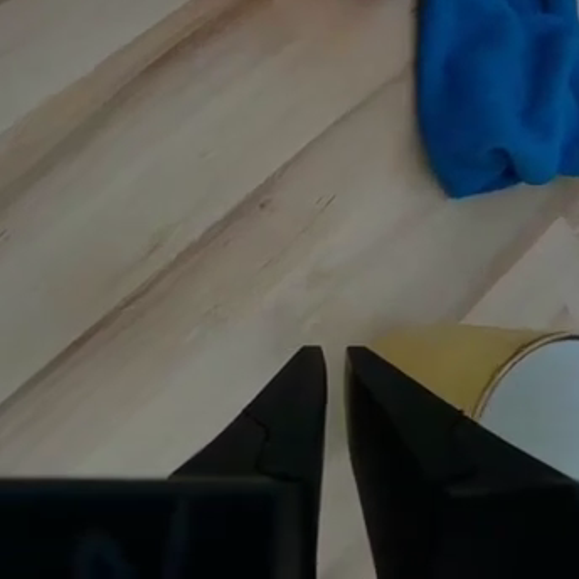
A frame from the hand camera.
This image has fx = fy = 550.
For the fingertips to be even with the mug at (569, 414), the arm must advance 8.1 cm.
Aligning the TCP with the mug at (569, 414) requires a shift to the right.
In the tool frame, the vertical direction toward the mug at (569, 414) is down.
